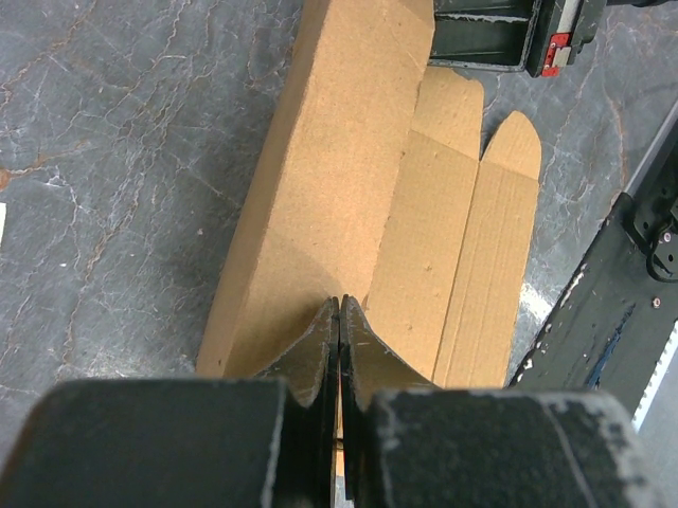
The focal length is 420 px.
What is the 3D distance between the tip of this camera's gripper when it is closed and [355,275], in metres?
0.014

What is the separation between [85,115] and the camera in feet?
0.651

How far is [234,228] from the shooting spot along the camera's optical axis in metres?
0.222

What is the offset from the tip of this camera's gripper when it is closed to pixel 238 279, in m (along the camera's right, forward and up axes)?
(-0.036, 0.001, 0.010)

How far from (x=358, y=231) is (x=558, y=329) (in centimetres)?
22.4

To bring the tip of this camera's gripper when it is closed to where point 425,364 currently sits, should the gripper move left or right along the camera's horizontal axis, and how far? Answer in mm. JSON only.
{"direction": "right", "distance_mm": 52}

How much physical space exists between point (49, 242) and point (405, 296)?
18.8cm

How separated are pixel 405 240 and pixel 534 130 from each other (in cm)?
14.1

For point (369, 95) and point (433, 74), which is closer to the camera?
point (369, 95)

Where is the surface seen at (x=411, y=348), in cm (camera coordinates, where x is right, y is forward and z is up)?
(4.0, 25.5, -5.8)

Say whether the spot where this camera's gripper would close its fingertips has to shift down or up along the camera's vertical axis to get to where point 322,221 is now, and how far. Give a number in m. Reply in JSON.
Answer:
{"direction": "up", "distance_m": 0.031}

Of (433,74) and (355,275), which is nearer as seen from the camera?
(355,275)

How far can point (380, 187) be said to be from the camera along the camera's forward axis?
6.35 inches

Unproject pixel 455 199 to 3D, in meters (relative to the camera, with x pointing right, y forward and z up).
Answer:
(0.072, 0.273, 0.037)

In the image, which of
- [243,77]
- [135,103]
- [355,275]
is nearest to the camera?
[355,275]

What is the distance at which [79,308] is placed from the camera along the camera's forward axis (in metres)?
0.193

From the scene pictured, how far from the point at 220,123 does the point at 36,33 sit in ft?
0.293

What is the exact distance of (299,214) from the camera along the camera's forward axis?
143 millimetres

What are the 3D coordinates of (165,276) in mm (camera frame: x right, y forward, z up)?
(-90, 208, -11)

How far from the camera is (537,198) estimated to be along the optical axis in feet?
1.002

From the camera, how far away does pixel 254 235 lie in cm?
14.7

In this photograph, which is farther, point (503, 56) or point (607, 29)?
point (607, 29)

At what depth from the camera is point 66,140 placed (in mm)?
195

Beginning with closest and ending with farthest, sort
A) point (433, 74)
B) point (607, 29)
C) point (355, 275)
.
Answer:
point (355, 275) < point (433, 74) < point (607, 29)

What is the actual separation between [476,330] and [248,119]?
0.193 m

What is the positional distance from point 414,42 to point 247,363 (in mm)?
142

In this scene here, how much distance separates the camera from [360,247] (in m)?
0.156
